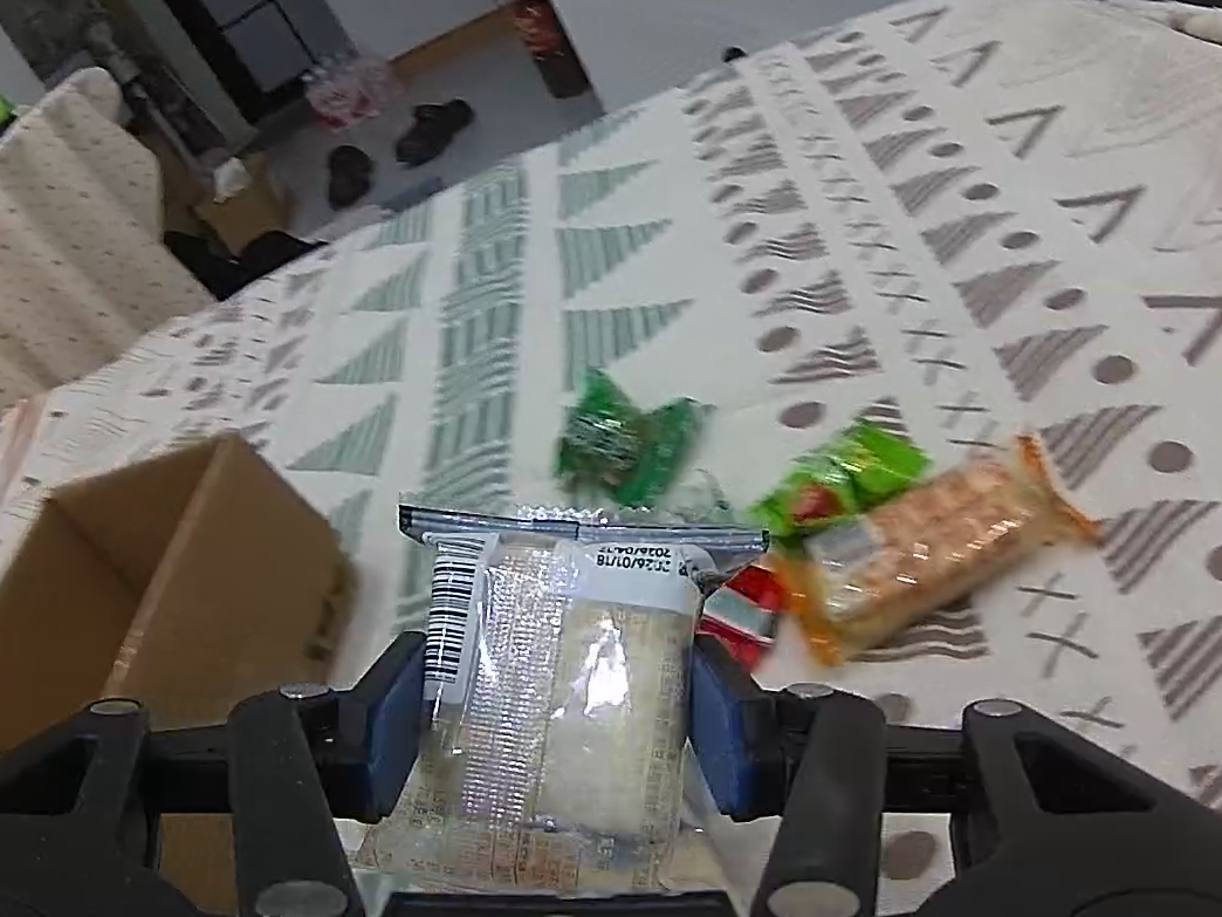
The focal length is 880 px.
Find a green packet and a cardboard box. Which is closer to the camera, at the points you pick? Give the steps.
Green packet: at (616, 449), depth ≈ 35.0 cm
Cardboard box: at (180, 581), depth ≈ 29.0 cm
Depths: 29.0 < 35.0
Closer: cardboard box
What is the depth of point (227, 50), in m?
3.074
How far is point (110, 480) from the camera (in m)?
0.380
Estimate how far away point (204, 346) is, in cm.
70.4
